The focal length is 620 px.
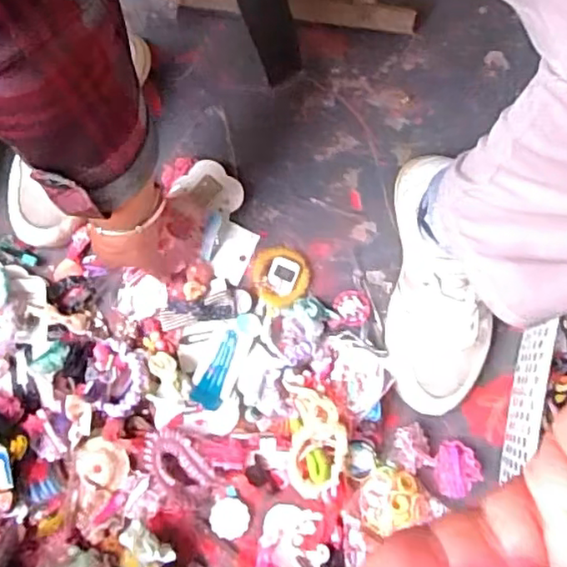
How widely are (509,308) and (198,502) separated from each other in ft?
1.07

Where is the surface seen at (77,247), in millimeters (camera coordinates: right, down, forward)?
(-209, -39, 608)

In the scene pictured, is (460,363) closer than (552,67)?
No

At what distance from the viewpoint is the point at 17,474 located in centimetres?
56.0

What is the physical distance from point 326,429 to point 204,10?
449 millimetres

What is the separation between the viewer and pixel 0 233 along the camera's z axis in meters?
0.60

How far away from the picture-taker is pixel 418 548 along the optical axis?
0.15m

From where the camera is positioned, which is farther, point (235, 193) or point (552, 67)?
point (235, 193)

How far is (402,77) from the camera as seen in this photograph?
652mm

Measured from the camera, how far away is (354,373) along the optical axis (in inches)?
23.21

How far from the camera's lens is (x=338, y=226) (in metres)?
0.63

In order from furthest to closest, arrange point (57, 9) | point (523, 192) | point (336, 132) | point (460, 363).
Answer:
point (336, 132) > point (460, 363) > point (523, 192) > point (57, 9)

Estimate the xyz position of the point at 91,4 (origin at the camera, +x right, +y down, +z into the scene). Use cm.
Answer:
(-10.2, -14.8, 30.1)

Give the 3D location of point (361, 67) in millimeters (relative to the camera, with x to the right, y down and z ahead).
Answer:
(84, -238, 651)

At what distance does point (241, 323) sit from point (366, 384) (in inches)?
5.07

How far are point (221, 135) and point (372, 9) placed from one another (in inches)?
8.00

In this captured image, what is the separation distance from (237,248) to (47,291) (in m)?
0.19

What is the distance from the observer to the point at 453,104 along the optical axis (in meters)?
0.64

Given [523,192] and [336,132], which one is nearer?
[523,192]

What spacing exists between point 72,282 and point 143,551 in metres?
0.25

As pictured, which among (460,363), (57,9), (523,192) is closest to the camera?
(57,9)

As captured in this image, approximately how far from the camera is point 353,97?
645mm

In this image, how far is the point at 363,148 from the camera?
2.090 ft
